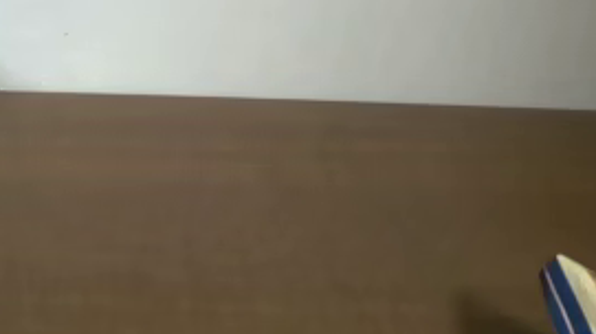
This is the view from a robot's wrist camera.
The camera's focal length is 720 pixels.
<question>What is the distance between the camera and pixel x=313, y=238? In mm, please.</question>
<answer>Approximately 446 mm</answer>
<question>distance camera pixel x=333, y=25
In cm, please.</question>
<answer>Approximately 64.6 cm</answer>
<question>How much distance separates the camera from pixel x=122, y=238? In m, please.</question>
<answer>Approximately 0.420 m</answer>
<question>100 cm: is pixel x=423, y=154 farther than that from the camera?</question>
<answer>Nope</answer>
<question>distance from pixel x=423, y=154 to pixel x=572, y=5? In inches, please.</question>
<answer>Approximately 9.0 in</answer>
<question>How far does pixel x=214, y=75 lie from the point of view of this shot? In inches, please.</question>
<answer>Approximately 25.5 in</answer>
